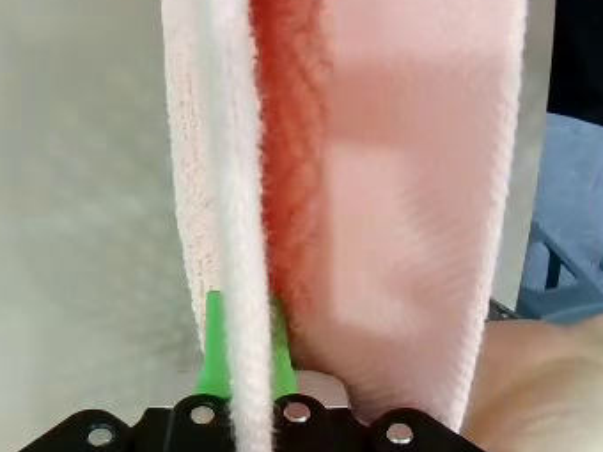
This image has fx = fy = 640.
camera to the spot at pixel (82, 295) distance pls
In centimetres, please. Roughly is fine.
49 cm
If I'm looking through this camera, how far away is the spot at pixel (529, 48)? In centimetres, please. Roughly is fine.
52 cm
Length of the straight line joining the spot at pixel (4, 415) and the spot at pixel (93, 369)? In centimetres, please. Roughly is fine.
10 cm
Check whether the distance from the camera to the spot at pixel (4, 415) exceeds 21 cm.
yep
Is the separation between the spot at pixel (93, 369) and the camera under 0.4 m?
nope
